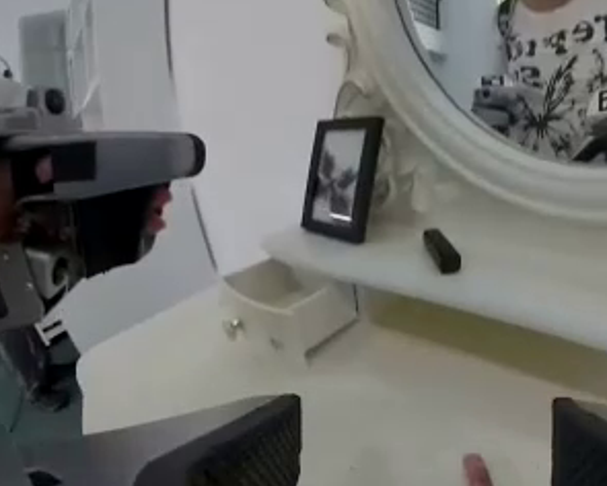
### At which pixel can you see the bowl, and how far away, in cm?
bowl not found

### Could you work out the distance between point (466,394) and point (513,392), in cm?
4.5

### How much farther away does the black lipstick @ (441,254) sit than point (585,468), in cm?
22.3

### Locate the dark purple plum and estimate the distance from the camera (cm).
not found

